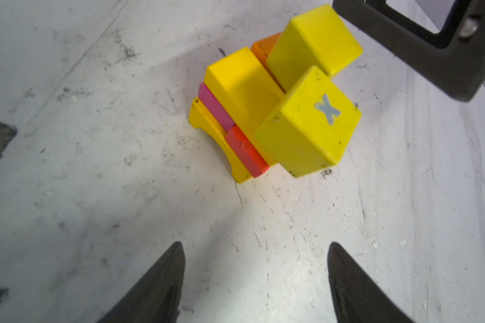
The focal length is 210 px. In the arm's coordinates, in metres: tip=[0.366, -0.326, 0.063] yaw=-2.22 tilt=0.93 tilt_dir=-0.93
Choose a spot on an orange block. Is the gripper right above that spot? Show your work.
Orange block: at (248, 155)
Going straight down, the gripper lands at: (231, 250)
Error right in the image ≈ -0.004 m
Error up in the image ≈ 0.046 m
Image right, in the arm's axes = (cos(yaw), sin(yaw)) = (cos(-2.22), sin(-2.22)) = (-0.605, -0.797)
Image up, in the arm's axes = (-sin(yaw), cos(yaw)) = (0.797, -0.605)
Move = error right × image right + error up × image up = -0.004 × (-0.605, -0.797) + 0.046 × (0.797, -0.605) = (0.039, -0.025) m
Target = tip + move = (0.366, -0.326) + (0.039, -0.025) = (0.405, -0.351) m
Length of the move = √(0.039² + (-0.025)²) = 0.046 m
Lined up (within 0.02 m)? 0.046 ≥ 0.02, so no
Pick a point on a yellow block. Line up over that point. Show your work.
Yellow block: at (307, 142)
Going straight down, the gripper lands at: (231, 250)
Error right in the image ≈ 0.006 m
Error up in the image ≈ 0.038 m
Image right, in the arm's axes = (cos(yaw), sin(yaw)) = (cos(-2.22), sin(-2.22)) = (-0.605, -0.797)
Image up, in the arm's axes = (-sin(yaw), cos(yaw)) = (0.797, -0.605)
Move = error right × image right + error up × image up = 0.006 × (-0.605, -0.797) + 0.038 × (0.797, -0.605) = (0.027, -0.028) m
Target = tip + move = (0.366, -0.326) + (0.027, -0.028) = (0.393, -0.354) m
Length of the move = √(0.027² + (-0.028)²) = 0.039 m
Lined up already (within 0.02 m)? 0.039 ≥ 0.02, so no
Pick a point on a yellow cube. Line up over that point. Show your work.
Yellow cube: at (240, 83)
Going straight down, the gripper lands at: (231, 250)
Error right in the image ≈ -0.015 m (measured in the arm's xy plane; from this camera angle, the point appears right of the landing spot)
Error up in the image ≈ 0.076 m
Image right, in the arm's axes = (cos(yaw), sin(yaw)) = (cos(-2.22), sin(-2.22)) = (-0.605, -0.797)
Image up, in the arm's axes = (-sin(yaw), cos(yaw)) = (0.797, -0.605)
Move = error right × image right + error up × image up = -0.015 × (-0.605, -0.797) + 0.076 × (0.797, -0.605) = (0.070, -0.034) m
Target = tip + move = (0.366, -0.326) + (0.070, -0.034) = (0.436, -0.360) m
Length of the move = √(0.070² + (-0.034)²) = 0.078 m
Lined up already (within 0.02 m)? 0.078 ≥ 0.02, so no
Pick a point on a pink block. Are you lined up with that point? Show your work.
Pink block: at (208, 98)
Going straight down, the gripper lands at: (231, 250)
Error right in the image ≈ -0.028 m
Error up in the image ≈ 0.075 m
Image right, in the arm's axes = (cos(yaw), sin(yaw)) = (cos(-2.22), sin(-2.22)) = (-0.605, -0.797)
Image up, in the arm's axes = (-sin(yaw), cos(yaw)) = (0.797, -0.605)
Move = error right × image right + error up × image up = -0.028 × (-0.605, -0.797) + 0.075 × (0.797, -0.605) = (0.077, -0.023) m
Target = tip + move = (0.366, -0.326) + (0.077, -0.023) = (0.443, -0.349) m
Length of the move = √(0.077² + (-0.023)²) = 0.080 m
Lined up (within 0.02 m)? 0.080 ≥ 0.02, so no
